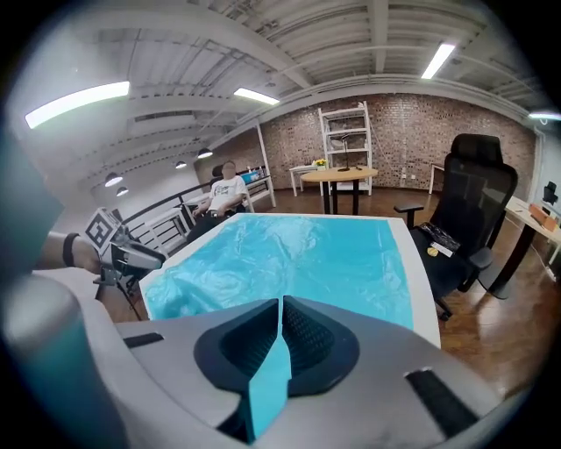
Input: How far away from the viewer does the point at (356, 137) sit in feet?
Output: Roughly 8.6ft.
Input: Between the point at (291, 117) and the point at (370, 181), what's the distance in feet?
Output: Roughly 9.2ft.
Input: What is the distance between the camera and the point at (291, 117) in feet?
Output: Roughly 10.3ft.
Input: Of the point at (395, 304) and the point at (349, 188), which is a longer way from the camera?
Output: The point at (349, 188).
Input: nearer the camera? the point at (370, 181) or the point at (319, 141)
Output: The point at (370, 181).
